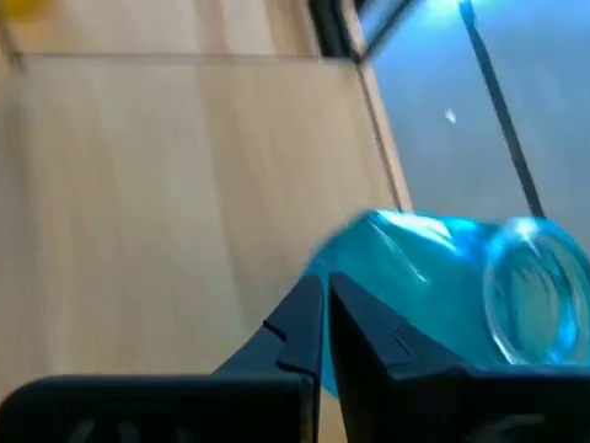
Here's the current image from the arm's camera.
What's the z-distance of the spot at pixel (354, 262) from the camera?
14.0 cm
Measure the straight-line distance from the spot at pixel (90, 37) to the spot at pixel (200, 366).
22.4 cm
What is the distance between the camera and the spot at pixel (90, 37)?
26.1 cm
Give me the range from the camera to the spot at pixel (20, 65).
19.8 cm
